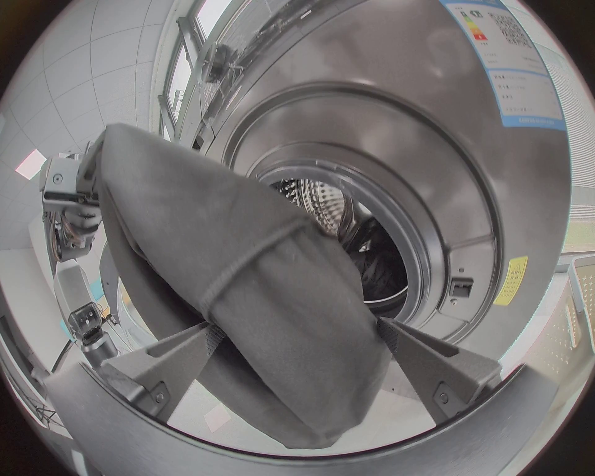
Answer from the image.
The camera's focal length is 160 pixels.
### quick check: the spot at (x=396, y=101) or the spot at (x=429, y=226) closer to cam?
The spot at (x=396, y=101)

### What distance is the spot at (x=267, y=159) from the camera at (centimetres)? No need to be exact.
19 cm

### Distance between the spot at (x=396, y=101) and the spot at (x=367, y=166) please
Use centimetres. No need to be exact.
6 cm

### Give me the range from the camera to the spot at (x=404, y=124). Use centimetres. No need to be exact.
8 cm

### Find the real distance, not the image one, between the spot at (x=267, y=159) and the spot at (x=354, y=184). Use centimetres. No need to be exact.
12 cm

